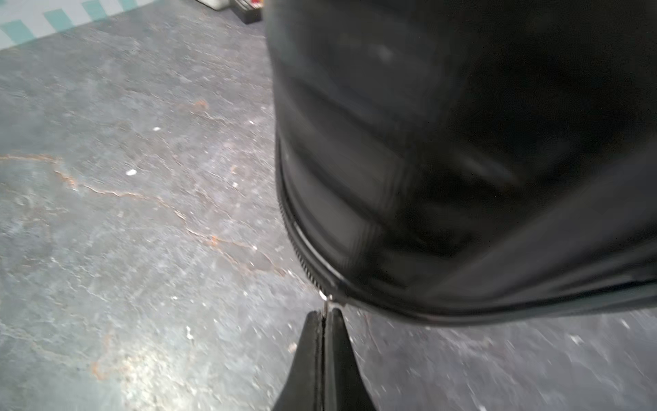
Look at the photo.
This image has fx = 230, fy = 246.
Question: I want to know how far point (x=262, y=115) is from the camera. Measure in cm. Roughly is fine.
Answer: 29 cm

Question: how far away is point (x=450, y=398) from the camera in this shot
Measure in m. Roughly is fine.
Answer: 0.16 m

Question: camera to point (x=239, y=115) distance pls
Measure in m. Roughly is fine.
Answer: 0.29 m

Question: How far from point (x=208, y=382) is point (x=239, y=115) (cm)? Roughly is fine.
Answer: 25 cm

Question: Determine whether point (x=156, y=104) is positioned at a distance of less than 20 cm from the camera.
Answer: no

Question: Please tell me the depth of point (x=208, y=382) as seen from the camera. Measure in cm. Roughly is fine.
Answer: 16 cm

